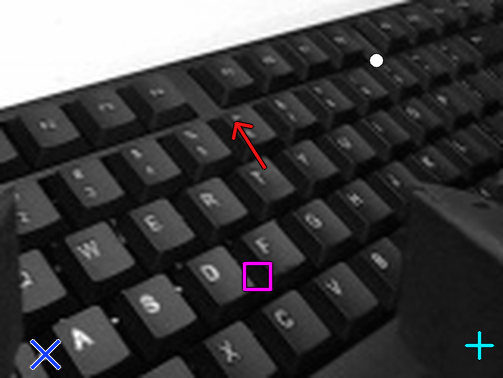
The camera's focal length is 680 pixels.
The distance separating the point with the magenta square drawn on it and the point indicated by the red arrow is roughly 5 cm.
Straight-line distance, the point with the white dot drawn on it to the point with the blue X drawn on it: 17 cm.
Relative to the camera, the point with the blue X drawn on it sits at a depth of 14 cm.
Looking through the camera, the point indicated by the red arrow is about 21 cm away.
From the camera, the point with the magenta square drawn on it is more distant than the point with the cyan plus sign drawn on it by 9 cm.
